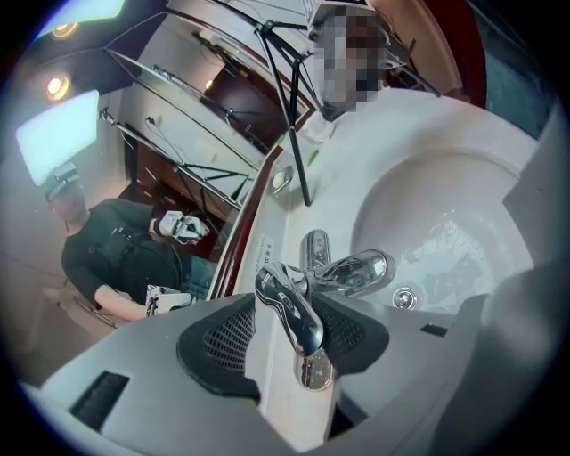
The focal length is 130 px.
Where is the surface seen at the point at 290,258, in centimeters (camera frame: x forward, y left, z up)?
(29.4, -1.7, -7.3)

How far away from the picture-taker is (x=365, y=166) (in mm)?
272

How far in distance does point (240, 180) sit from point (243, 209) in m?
0.668

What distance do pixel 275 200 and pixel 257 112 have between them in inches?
23.28

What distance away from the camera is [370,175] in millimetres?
250

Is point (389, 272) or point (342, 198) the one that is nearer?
point (389, 272)

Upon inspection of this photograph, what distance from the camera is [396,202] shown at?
0.196m

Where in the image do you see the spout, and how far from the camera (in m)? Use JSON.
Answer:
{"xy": [359, 270], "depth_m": 0.096}

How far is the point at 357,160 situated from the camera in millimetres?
302

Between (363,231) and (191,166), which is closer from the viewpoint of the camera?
(363,231)

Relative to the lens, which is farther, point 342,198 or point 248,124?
point 248,124

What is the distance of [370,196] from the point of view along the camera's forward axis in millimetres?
231

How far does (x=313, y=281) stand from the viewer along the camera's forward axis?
14.5 cm

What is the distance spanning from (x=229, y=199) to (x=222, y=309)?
0.443 meters

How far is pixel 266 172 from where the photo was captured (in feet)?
1.374

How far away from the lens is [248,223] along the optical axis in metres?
0.284

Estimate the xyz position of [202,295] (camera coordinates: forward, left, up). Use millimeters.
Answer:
(616, 434, -375)

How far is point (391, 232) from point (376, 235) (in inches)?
1.00
